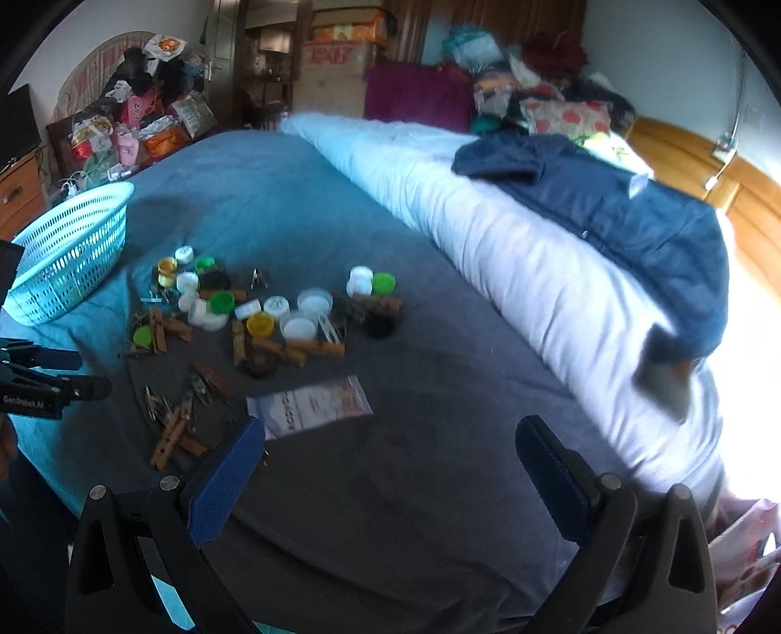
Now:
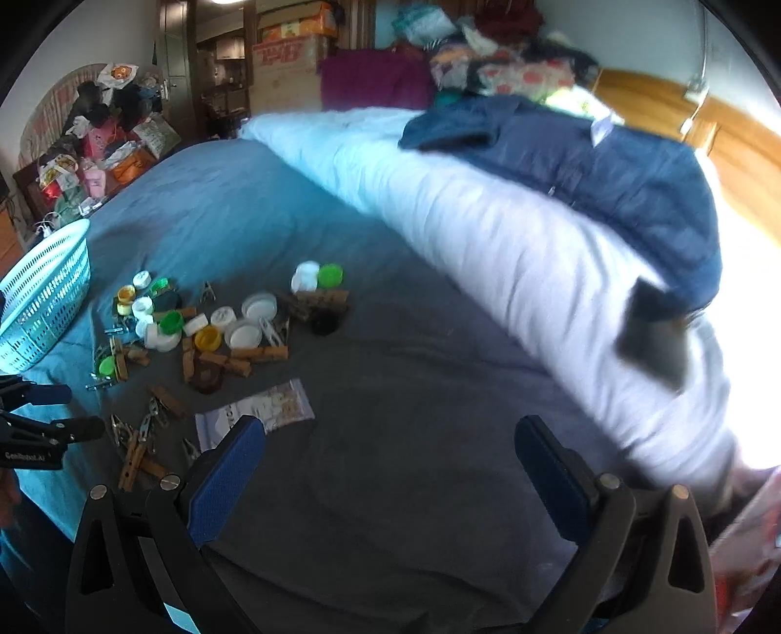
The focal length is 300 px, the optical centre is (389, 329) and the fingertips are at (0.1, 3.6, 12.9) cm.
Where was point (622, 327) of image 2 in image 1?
[639, 365]
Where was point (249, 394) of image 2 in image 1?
[305, 384]
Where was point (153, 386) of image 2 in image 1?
[196, 363]
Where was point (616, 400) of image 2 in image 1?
[629, 425]
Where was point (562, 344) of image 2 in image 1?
[589, 373]
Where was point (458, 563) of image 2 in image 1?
[493, 555]
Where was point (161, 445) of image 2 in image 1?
[203, 425]
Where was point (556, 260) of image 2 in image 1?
[590, 300]
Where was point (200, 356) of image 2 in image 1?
[252, 340]
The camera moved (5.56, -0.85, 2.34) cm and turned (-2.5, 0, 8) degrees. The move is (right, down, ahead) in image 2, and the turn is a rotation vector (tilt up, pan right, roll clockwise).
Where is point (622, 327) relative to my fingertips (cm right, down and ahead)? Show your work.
Same point in image 1: (639, 365)
Lens distortion: too large to triangulate
Depth by eye ≈ 20.6 cm
Right of the camera ≈ 20.6 cm
Down from the camera ≈ -0.1 cm
Offset = (right, down, depth) − fingertips = (20.6, -0.1, 20.6) − (0.1, 3.6, 12.9) = (20.5, -3.7, 7.7) cm
Would closing now pinch that exact spot? no
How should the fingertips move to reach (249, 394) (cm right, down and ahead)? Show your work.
Same point in image 1: (305, 384)
Lens distortion: too large to triangulate
Depth by eye ≈ 24.2 cm
Right of the camera ≈ -12.5 cm
Down from the camera ≈ 5.8 cm
Offset = (right, down, depth) − fingertips = (-12.5, 5.8, 24.2) − (0.1, 3.6, 12.9) = (-12.6, 2.2, 11.3) cm
Would closing now pinch that exact spot? no
